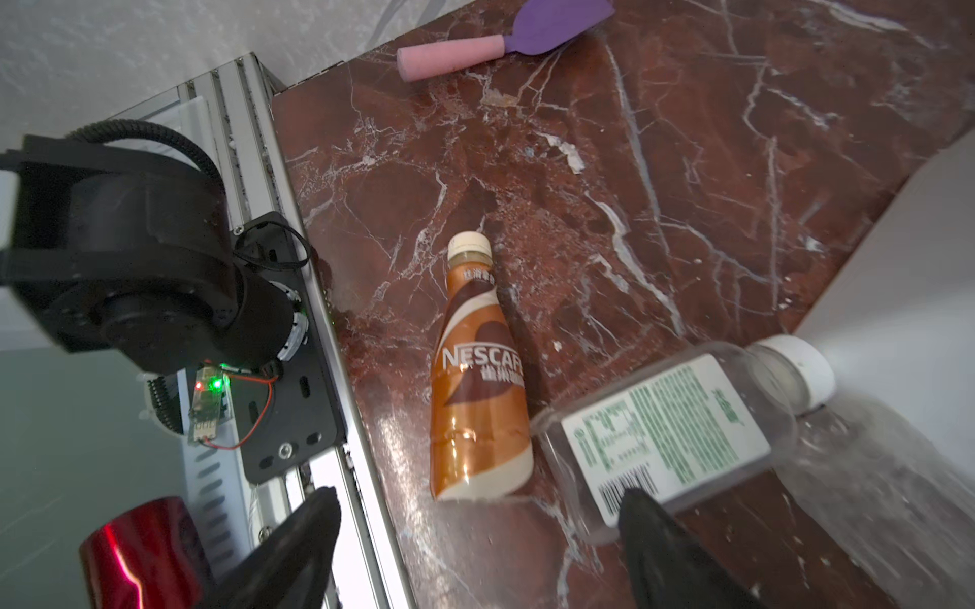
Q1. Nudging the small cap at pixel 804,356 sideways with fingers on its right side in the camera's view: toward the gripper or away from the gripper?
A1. Toward the gripper.

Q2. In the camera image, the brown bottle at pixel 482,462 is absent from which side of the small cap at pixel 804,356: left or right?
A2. Right.

